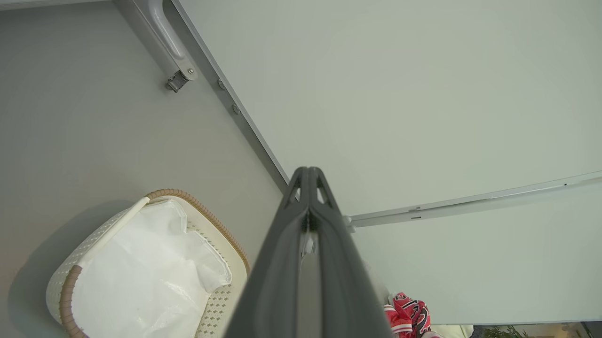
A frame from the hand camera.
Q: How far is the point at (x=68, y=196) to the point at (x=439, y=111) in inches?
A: approx. 33.5 in
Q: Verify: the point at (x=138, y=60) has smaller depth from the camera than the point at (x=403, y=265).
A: yes
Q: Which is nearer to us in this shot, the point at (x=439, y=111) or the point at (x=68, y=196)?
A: the point at (x=68, y=196)
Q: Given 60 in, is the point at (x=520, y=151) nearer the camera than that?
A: yes
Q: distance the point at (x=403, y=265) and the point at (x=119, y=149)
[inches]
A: approx. 46.4 in
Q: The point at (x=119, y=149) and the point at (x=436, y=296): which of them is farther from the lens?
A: the point at (x=436, y=296)
